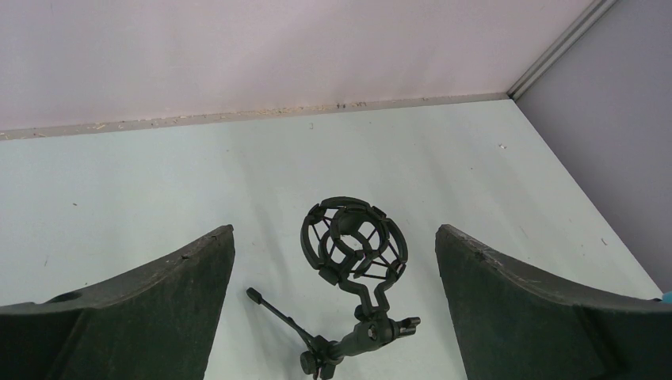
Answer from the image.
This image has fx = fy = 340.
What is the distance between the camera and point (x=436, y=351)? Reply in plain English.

Point (x=436, y=351) lies at roughly 17.8 in from the camera.

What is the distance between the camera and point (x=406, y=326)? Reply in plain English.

Point (x=406, y=326) lies at roughly 9.9 in from the camera.

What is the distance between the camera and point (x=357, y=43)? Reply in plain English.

Point (x=357, y=43) lies at roughly 21.3 in from the camera.

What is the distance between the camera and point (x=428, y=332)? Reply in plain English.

Point (x=428, y=332) lies at roughly 18.2 in from the camera.

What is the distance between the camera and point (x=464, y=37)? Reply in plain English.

Point (x=464, y=37) lies at roughly 25.0 in from the camera.

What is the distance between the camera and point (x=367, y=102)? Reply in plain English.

Point (x=367, y=102) lies at roughly 27.0 in from the camera.

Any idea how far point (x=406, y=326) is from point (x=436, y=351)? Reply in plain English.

distance from point (x=406, y=326) to point (x=436, y=351) is roughly 9.6 in

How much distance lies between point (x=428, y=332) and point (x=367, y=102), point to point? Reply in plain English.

Straight-line distance, point (x=428, y=332) to point (x=367, y=102): 17.2 in.

